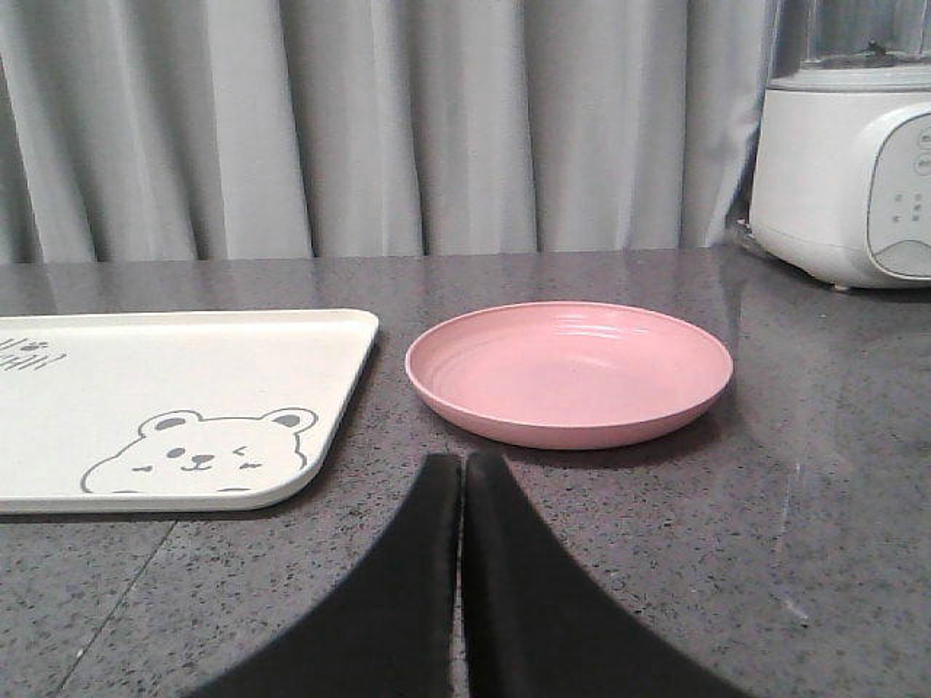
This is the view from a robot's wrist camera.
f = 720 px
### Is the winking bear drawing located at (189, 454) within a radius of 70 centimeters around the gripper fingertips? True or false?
True

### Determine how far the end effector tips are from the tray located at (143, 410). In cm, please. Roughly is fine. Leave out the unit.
39

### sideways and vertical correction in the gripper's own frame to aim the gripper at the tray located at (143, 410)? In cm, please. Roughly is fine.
left 20 / down 14

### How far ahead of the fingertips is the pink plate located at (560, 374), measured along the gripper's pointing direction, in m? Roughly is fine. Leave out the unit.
0.33

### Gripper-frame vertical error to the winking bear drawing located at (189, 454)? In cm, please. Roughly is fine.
down 14

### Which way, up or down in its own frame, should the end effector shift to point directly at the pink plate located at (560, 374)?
down

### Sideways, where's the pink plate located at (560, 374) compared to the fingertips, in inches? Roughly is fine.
right 3

